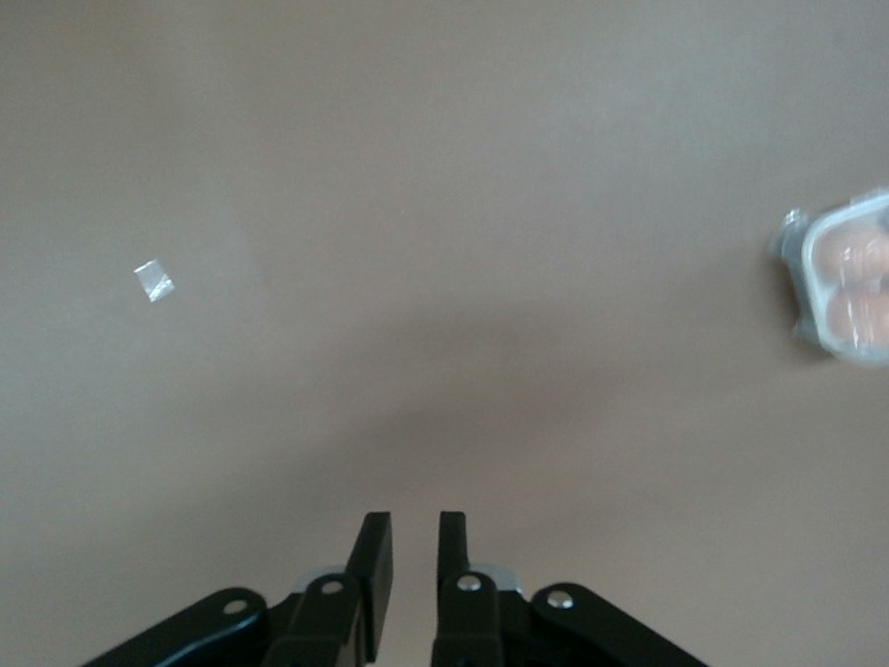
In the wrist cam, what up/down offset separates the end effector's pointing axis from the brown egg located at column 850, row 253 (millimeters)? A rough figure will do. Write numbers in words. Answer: up: one hundred two millimetres
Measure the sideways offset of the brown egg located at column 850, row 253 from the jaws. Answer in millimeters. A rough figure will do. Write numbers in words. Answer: right: two hundred seventy-six millimetres
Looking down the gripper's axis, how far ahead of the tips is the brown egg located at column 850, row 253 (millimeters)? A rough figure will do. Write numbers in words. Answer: two hundred millimetres
